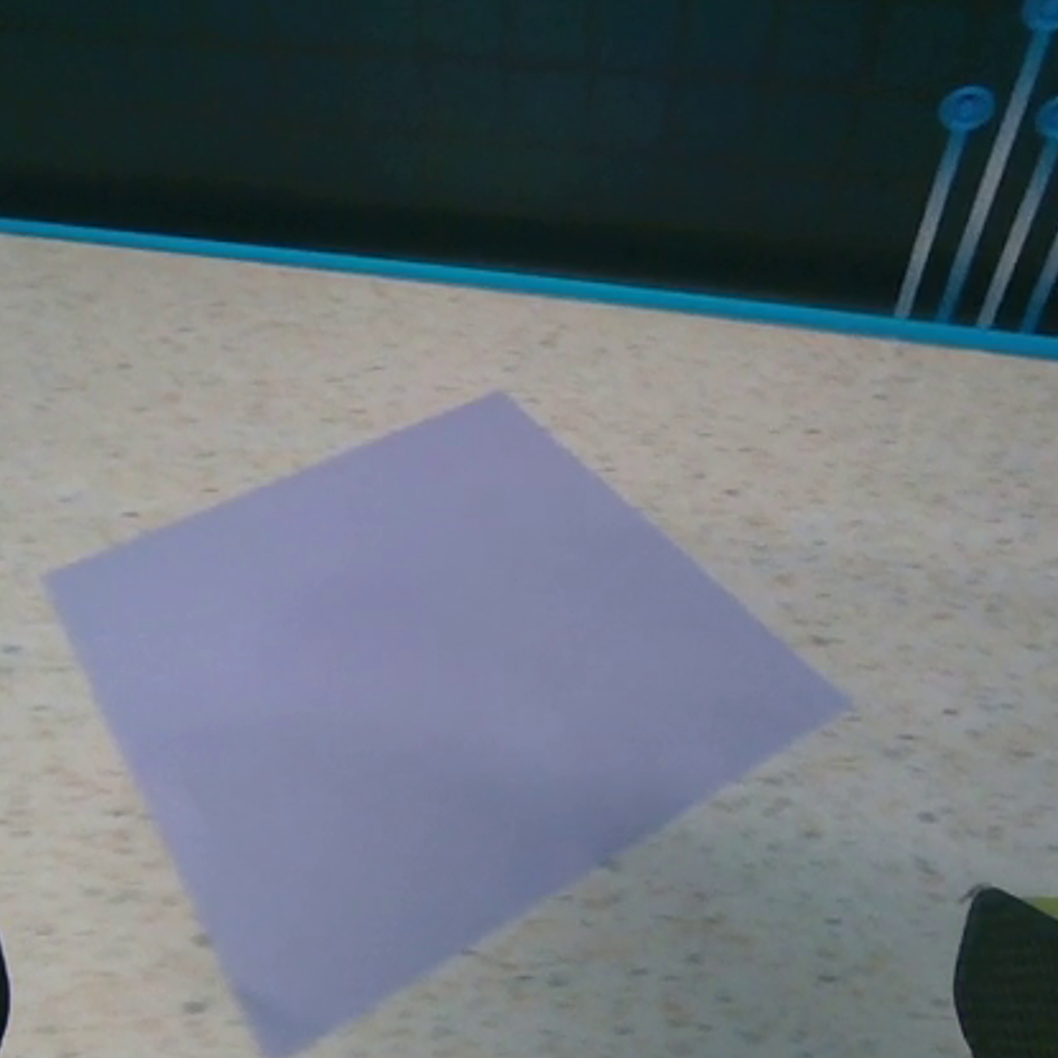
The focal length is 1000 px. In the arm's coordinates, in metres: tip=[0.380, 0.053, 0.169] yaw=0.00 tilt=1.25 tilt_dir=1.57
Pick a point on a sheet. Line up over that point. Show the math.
Sheet: pixel (427, 697)
Going straight down, the gripper lands: below the image
Error right in the image ≈ -0.018 m
Error up in the image ≈ 0.156 m
Image right, in the arm's axes = (cos(yaw), sin(yaw)) = (cos(0.00), sin(0.00)) = (1.000, 0.000)
Image up, in the arm's axes = (-sin(yaw), cos(yaw)) = (0.000, 1.000)
Move = error right * image right + error up * image up = -0.018 * (1.000, 0.000) + 0.156 * (0.000, 1.000) = (-0.018, 0.156) m
Target = tip + move = (0.380, 0.053) + (-0.018, 0.156) = (0.362, 0.209) m
Length of the move = sqrt((-0.018)^2 + 0.156^2) = 0.157 m
Lined up before the move (within 0.02 m)? 0.157 >= 0.02, so no
